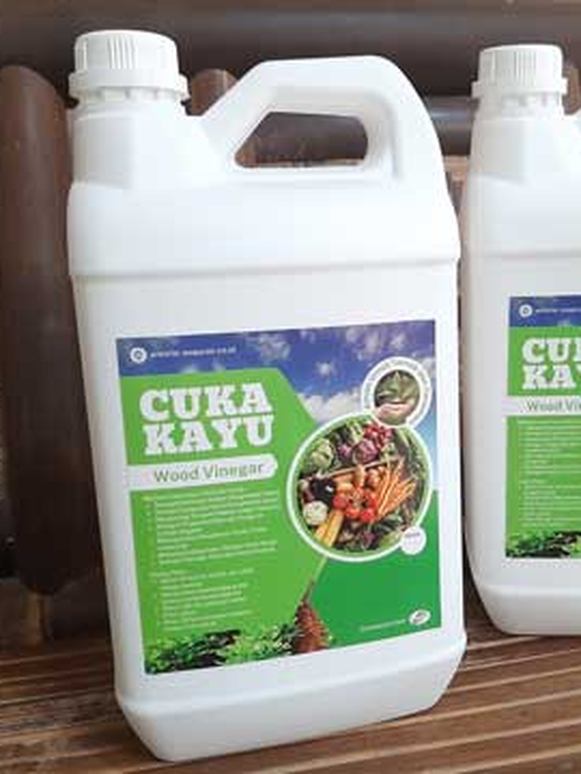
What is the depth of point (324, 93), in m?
0.378
